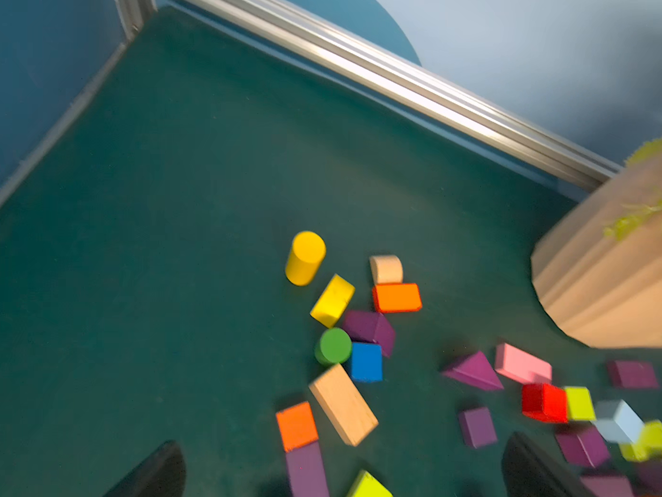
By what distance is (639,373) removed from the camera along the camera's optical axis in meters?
0.373

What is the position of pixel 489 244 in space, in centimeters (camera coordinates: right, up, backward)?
(21.1, 0.4, -41.7)

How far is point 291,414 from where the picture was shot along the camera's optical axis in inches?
10.76

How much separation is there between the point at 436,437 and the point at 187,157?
381 millimetres

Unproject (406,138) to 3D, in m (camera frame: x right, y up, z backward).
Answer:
(0.109, 0.144, -0.458)

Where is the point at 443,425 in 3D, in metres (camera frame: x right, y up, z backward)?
(0.113, -0.166, -0.311)

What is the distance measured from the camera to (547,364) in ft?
1.143

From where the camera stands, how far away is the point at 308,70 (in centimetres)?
46.4

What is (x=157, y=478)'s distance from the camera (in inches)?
3.16

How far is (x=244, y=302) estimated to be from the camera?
31.7 cm

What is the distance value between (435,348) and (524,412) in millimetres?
113

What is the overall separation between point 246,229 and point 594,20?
16.36 inches

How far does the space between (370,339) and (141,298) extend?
0.702 ft

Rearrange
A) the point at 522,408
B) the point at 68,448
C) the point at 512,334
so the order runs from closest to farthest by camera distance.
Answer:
the point at 68,448
the point at 522,408
the point at 512,334

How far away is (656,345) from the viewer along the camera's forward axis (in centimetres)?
31.3

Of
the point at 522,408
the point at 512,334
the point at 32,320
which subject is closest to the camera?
the point at 32,320

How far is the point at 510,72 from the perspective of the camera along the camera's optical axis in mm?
391

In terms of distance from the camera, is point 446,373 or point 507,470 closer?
point 507,470

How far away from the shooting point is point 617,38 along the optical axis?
0.335 metres

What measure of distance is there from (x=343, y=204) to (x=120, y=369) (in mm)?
266

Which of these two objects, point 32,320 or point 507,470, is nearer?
point 507,470

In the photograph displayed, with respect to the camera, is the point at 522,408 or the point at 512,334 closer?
the point at 522,408

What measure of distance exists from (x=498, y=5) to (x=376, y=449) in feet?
1.458
